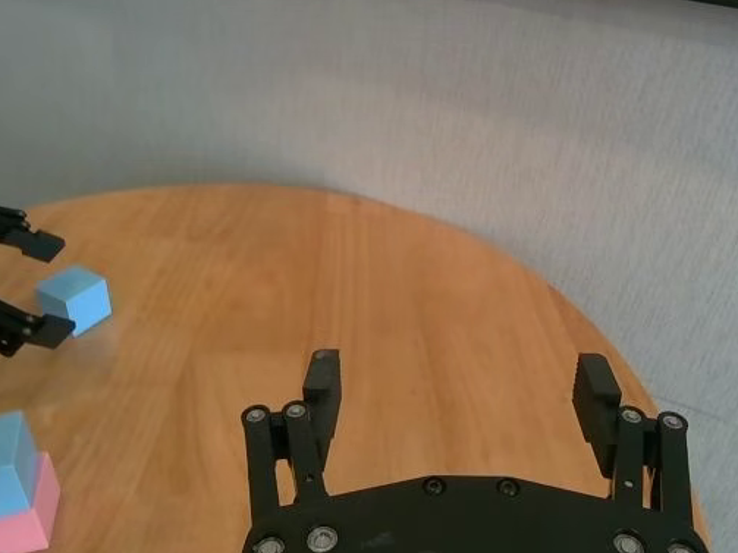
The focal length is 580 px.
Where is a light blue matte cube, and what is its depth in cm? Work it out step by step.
Pixel: (74, 297)
Edges: (62, 272), (90, 328)
Size in the image = sqrt((90 - 62)^2 + (328 - 272)^2) = 63 px
Physical size ≈ 4.3 cm
Distance from the camera = focal length * physical size / size in the image = 580 * 4.3 / 63 = 39.6 cm
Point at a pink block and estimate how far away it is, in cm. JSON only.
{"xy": [22, 533], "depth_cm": 25.2}
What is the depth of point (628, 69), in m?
0.445
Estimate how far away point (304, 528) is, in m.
0.098
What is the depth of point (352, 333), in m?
0.415
